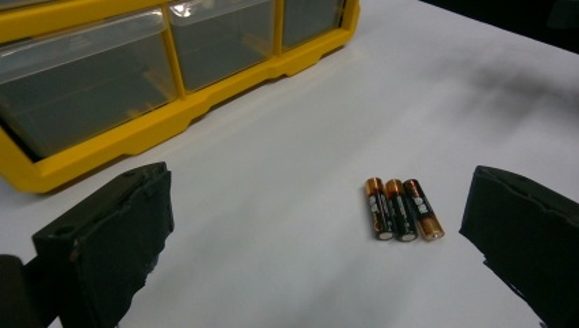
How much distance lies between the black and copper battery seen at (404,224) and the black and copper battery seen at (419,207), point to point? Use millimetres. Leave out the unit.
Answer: 22
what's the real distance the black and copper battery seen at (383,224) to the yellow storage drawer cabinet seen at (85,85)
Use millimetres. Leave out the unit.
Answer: 232
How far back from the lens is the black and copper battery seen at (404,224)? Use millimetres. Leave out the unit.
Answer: 212
